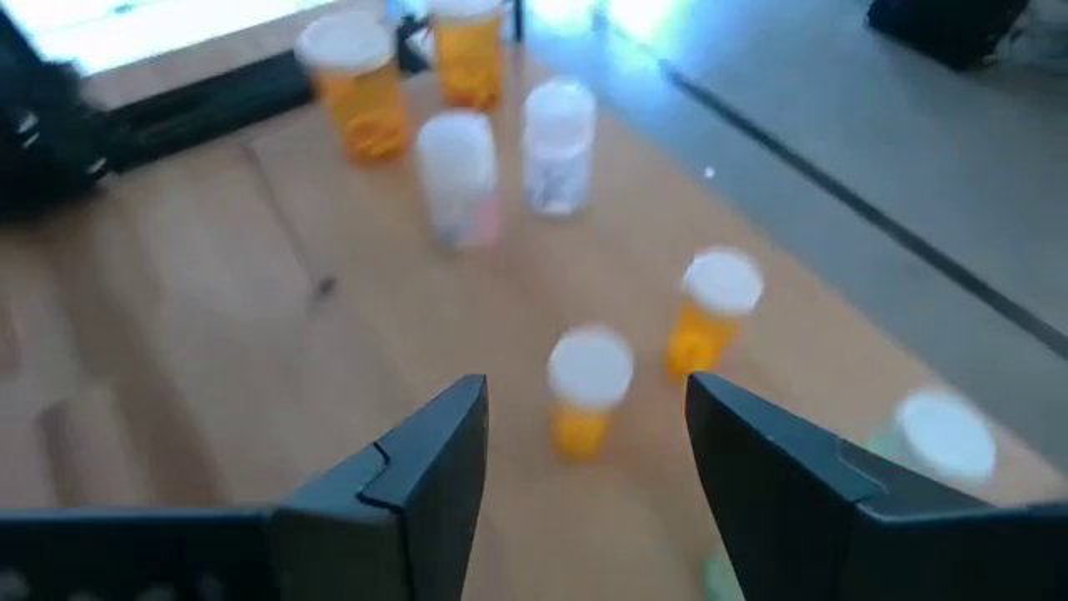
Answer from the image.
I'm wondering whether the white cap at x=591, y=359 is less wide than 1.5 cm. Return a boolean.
False

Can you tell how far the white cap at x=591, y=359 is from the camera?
17.2 cm.

